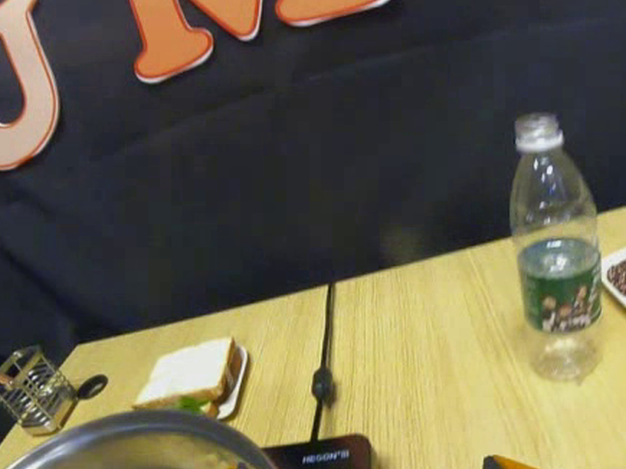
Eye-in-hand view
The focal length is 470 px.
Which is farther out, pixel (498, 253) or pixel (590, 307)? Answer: When pixel (498, 253) and pixel (590, 307) are compared by camera distance, the farther is pixel (498, 253).
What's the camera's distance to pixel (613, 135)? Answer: The picture puts pixel (613, 135) at a depth of 529 mm.
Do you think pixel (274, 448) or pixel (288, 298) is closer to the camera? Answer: Comparing how far pixel (274, 448) and pixel (288, 298) are from the camera, the nearer is pixel (274, 448).
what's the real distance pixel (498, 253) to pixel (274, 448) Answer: Going straight from pixel (498, 253) to pixel (274, 448) covers 377 mm.
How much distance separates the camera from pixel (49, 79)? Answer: Looking through the camera, pixel (49, 79) is about 544 mm away.
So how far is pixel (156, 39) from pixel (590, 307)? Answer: Pixel (590, 307) lies at a distance from pixel (156, 39) of about 580 mm.
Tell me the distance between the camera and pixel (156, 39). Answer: The camera is separated from pixel (156, 39) by 520 mm.
